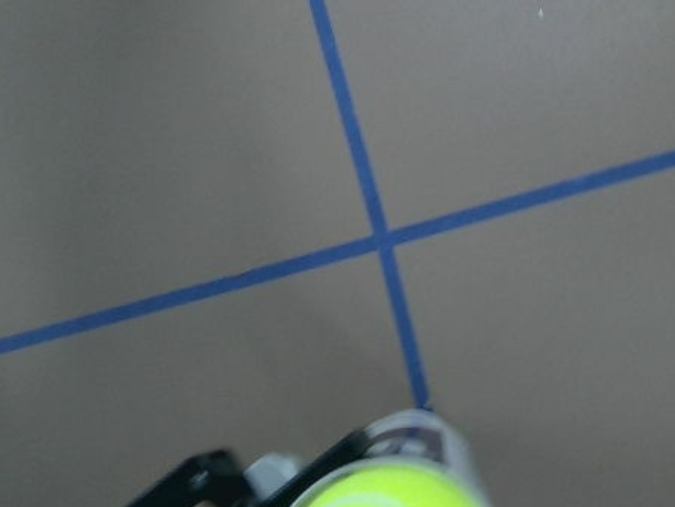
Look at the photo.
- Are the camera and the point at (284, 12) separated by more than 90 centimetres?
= no
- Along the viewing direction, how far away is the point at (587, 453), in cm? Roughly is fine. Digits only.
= 41
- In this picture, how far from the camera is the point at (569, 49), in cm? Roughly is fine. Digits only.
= 43
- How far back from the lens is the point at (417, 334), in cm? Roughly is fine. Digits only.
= 43
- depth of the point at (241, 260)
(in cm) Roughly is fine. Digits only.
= 45
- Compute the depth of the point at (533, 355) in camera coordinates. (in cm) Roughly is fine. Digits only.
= 42
